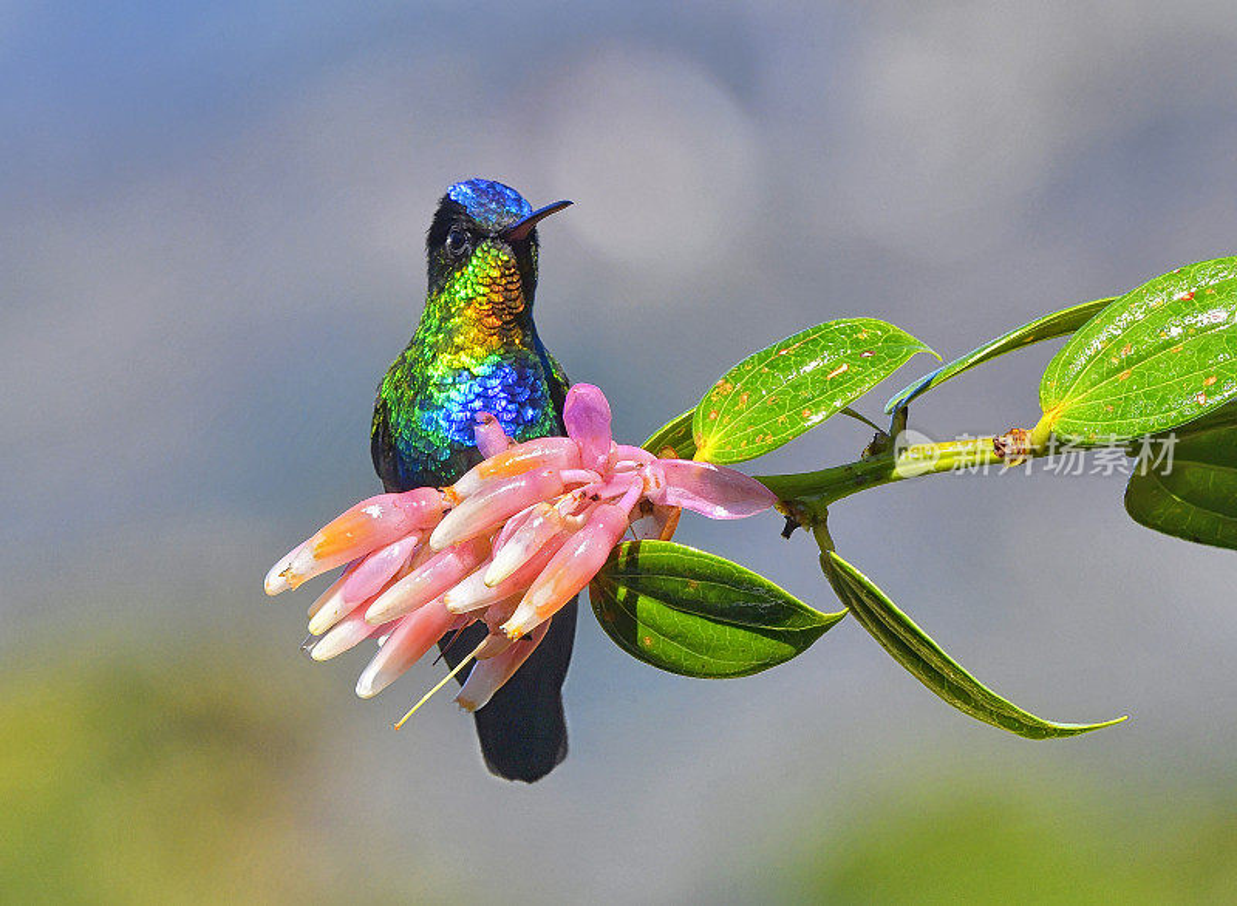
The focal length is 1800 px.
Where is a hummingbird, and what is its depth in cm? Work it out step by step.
Position in the image: (444, 419)
Edge pixels: (458, 183), (514, 776)
Span in pixels = √((514 − 458)² + (776 − 183)²) = 596 px
Actual span ≈ 9.5 cm
Distance from the camera = focal length × actual span ÷ span in pixels = 1800 × 9.5 ÷ 596 = 28.7 cm
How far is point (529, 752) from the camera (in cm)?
25.5
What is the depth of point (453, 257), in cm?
29.4
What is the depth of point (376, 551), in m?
0.139
